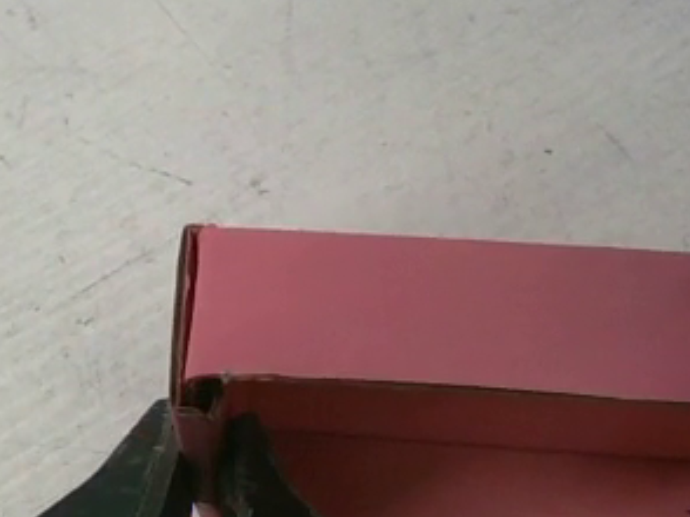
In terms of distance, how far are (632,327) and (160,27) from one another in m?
0.165

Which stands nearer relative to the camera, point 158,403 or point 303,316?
point 303,316

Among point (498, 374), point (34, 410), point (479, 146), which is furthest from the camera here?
point (479, 146)

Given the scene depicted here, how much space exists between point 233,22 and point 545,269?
0.148 metres

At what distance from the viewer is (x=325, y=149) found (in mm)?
217

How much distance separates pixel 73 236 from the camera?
21.1 cm

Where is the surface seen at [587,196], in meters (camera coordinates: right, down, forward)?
(0.052, -0.013, 0.209)

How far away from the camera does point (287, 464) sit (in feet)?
0.429

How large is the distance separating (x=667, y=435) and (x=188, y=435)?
5.9 cm

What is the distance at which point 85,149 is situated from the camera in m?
0.220

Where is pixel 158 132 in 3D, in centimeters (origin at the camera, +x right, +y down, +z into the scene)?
(-4.5, -3.0, 22.1)

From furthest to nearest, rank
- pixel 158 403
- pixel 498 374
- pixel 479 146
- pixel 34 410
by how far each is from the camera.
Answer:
pixel 479 146 > pixel 34 410 > pixel 158 403 > pixel 498 374

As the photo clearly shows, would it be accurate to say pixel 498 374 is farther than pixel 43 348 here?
No

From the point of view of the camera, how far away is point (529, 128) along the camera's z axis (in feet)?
0.710

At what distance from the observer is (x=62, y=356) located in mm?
198

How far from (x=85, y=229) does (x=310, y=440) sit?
105mm

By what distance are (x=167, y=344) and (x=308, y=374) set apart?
0.103 metres

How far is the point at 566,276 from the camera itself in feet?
0.354

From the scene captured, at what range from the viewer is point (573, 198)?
8.21 inches

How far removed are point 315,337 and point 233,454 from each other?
0.082 ft

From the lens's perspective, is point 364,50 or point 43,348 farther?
point 364,50

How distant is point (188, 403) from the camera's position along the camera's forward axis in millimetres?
109

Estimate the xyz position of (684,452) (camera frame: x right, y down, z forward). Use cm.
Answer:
(4.4, 2.5, 12.3)
